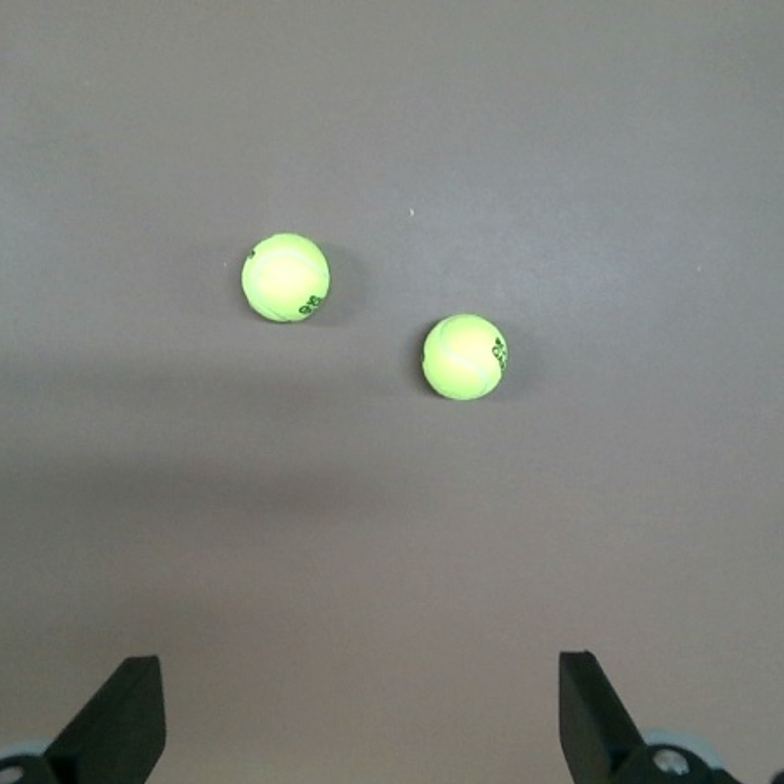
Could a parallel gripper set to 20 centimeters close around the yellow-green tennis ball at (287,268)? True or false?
True.
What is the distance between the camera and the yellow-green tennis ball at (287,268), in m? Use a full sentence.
The yellow-green tennis ball at (287,268) is at a depth of 0.501 meters.
